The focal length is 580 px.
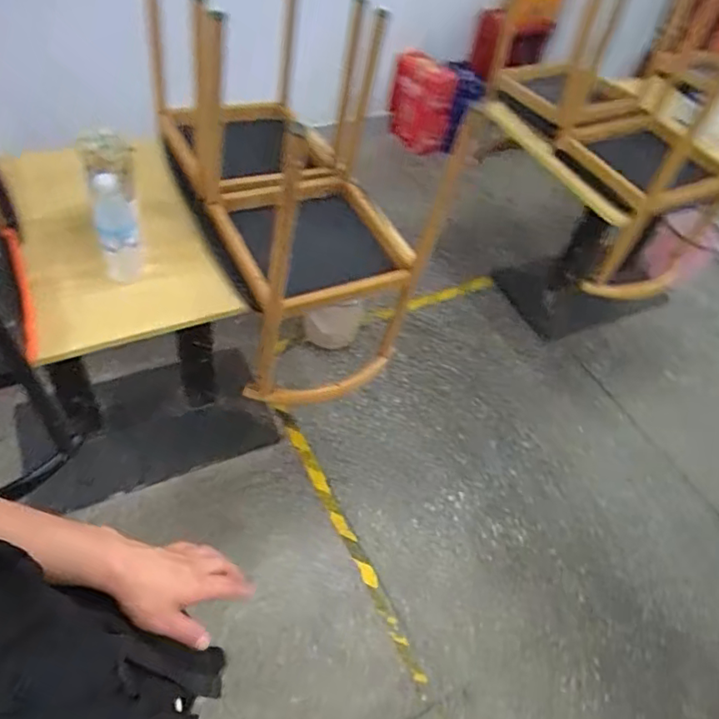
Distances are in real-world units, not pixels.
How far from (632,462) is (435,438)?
645mm

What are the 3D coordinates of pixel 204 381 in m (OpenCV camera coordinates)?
(-0.445, 0.065, 1.657)

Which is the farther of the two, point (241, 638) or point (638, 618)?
point (638, 618)

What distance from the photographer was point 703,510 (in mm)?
1788

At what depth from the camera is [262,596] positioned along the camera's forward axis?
4.667 feet

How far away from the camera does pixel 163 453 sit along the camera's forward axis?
1.58 metres

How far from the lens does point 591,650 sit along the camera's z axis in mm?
1460

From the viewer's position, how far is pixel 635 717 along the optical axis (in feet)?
4.54

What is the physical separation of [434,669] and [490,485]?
53.1 centimetres

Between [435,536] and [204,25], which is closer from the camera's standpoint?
[204,25]

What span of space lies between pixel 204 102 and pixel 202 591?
824 mm

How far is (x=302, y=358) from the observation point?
182.3 cm

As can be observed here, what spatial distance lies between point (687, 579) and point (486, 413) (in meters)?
0.71

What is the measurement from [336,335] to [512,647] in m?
0.98

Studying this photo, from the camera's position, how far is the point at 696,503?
179.7cm

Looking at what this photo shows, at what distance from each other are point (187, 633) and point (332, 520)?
1.01 m

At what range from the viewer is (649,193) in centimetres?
140.9

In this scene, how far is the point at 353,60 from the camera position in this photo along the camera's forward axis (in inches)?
44.00

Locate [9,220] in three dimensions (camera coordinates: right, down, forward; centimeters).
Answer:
(-62.0, -24.7, 102.3)

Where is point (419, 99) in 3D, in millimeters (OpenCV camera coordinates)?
(246, -1063, 2362)

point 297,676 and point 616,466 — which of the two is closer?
point 297,676

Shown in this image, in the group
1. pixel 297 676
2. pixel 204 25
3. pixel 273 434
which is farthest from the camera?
pixel 273 434

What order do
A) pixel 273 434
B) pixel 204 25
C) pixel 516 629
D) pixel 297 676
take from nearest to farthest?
pixel 204 25, pixel 297 676, pixel 516 629, pixel 273 434
